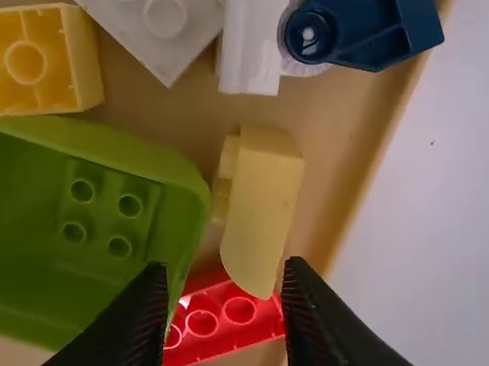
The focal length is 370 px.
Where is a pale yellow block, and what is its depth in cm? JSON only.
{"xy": [263, 198], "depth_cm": 10.9}
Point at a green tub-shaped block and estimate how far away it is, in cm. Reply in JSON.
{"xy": [55, 228], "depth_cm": 12.9}
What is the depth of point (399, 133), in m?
0.137
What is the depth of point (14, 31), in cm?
11.1
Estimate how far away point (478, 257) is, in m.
0.148
